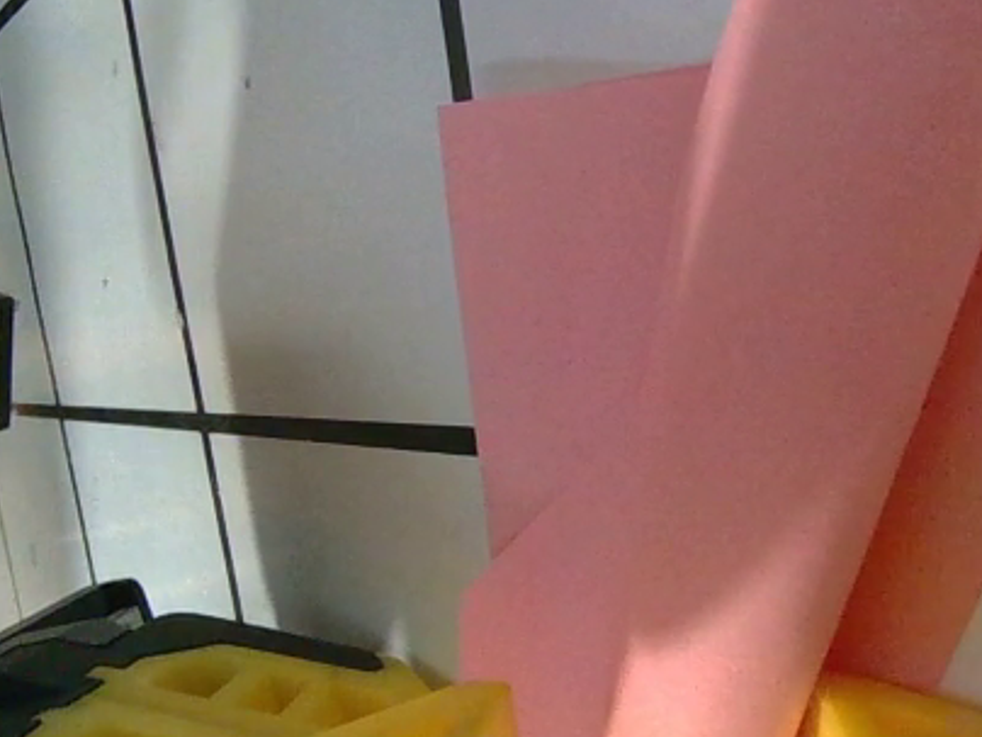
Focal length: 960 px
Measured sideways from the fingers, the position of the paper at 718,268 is 0.005 meters to the right.
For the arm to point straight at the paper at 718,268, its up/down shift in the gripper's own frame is 0.043 meters up.
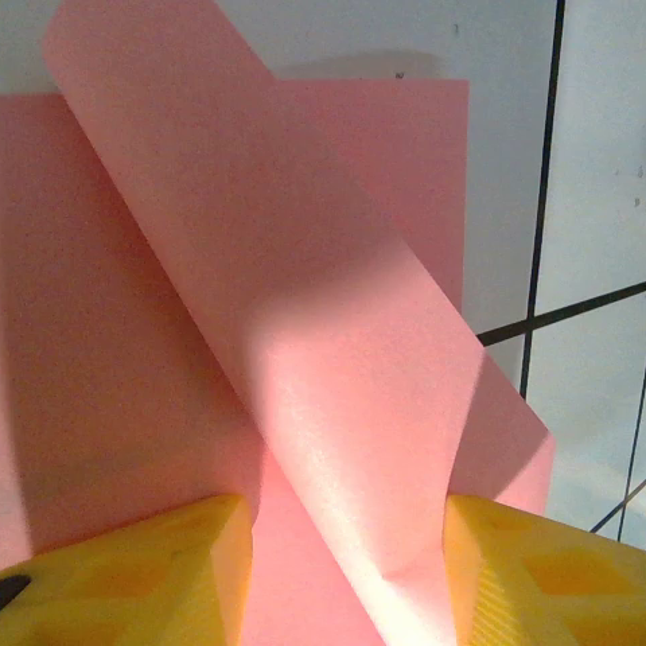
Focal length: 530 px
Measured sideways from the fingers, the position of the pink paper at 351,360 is 0.001 meters to the right.
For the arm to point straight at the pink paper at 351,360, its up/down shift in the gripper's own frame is 0.035 meters up.
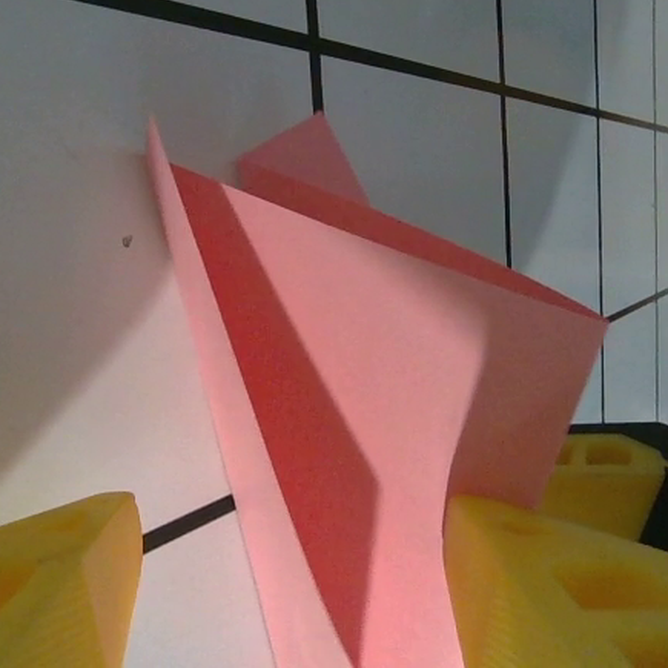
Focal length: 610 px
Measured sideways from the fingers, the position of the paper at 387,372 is 0.016 meters to the right.
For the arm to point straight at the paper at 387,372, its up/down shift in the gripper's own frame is 0.017 meters up.
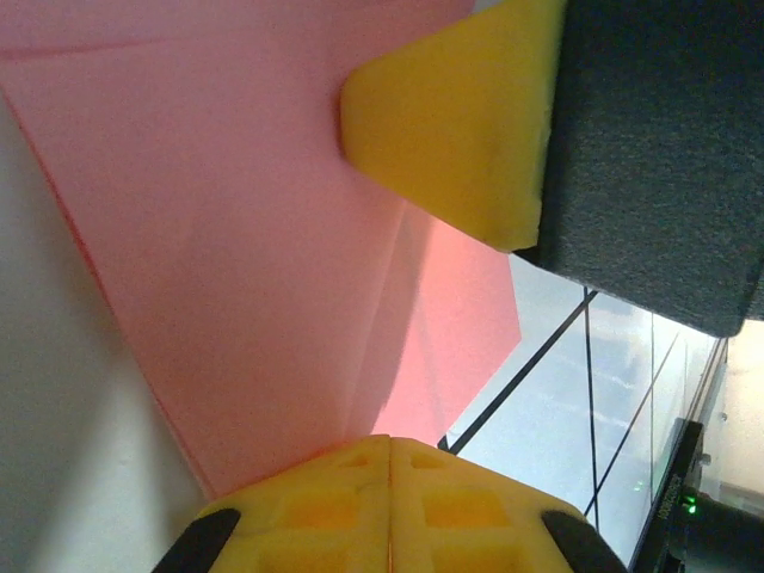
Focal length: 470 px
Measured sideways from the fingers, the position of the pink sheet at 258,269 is 0.021 meters to the left.
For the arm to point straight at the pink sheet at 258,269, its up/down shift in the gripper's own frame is 0.042 meters up.
